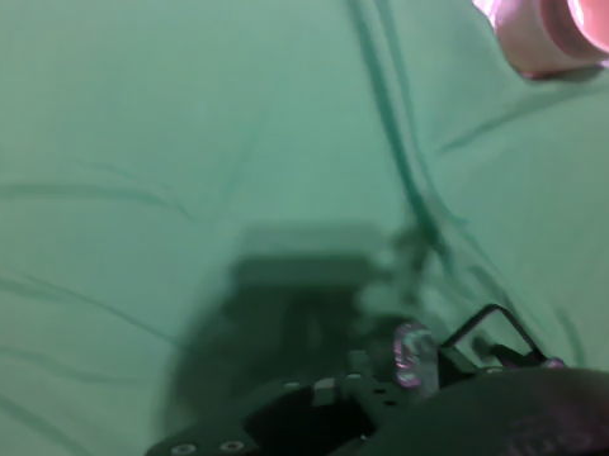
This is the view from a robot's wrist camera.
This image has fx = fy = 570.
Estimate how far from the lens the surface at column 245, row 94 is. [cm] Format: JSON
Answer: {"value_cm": 42.3}
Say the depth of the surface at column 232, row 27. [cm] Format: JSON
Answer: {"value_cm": 41.7}
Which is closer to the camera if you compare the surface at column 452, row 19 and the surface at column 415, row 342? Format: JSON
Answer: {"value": "surface at column 415, row 342"}
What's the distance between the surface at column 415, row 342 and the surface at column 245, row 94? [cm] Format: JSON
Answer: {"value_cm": 21.4}
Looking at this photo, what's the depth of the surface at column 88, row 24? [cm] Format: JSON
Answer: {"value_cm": 40.5}
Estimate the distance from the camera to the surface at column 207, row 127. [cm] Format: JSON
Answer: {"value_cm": 42.2}
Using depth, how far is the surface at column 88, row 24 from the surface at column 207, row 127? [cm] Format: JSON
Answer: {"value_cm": 10.7}
